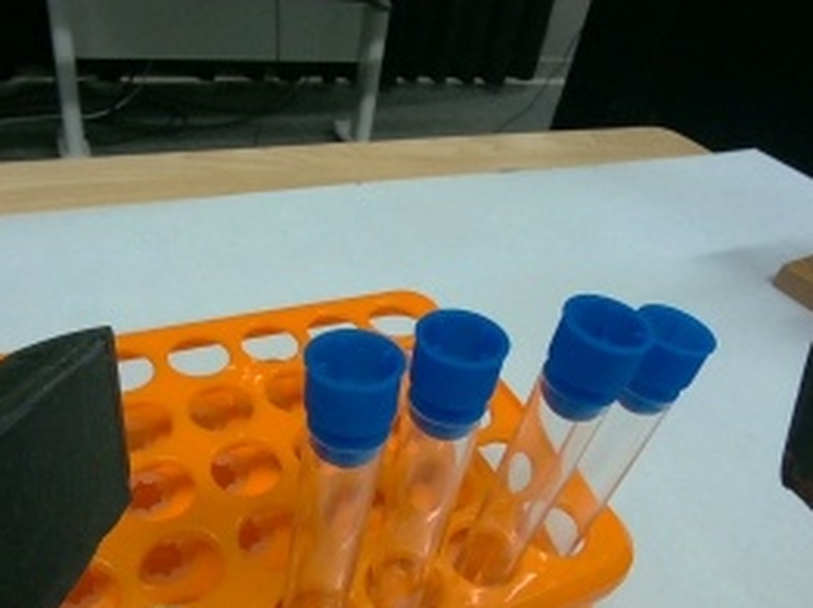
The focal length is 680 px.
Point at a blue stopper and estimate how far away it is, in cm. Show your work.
Position in the image: (352, 355)
Edges: (355, 330), (355, 463)
Size in the image = 463 - 330 = 133 px
Physical size ≈ 2.2 cm
Depth = focal length * physical size / size in the image = 680 * 2.2 / 133 = 11.2 cm
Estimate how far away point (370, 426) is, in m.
0.107
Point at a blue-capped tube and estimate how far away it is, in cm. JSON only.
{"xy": [460, 342], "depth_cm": 11.9}
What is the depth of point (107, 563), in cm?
14.7
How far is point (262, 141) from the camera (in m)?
1.826
